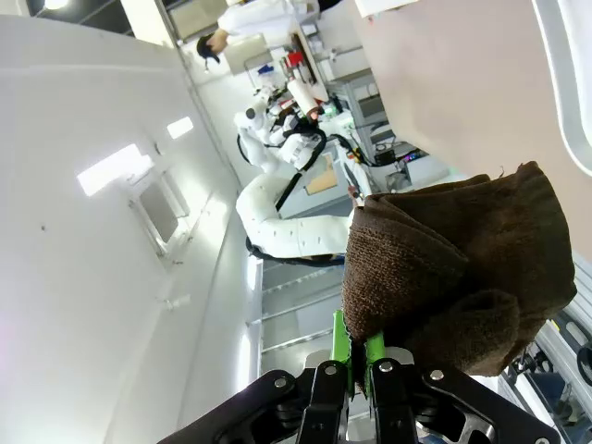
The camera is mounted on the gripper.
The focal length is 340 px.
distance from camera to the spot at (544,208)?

Close to 0.122 m.

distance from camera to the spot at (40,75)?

Close to 1.741 m.

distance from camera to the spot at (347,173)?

Close to 3.075 m.

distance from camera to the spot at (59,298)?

Close to 1.544 m.

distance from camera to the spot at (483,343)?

Close to 0.118 m.

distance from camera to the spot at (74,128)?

Close to 2.072 m.

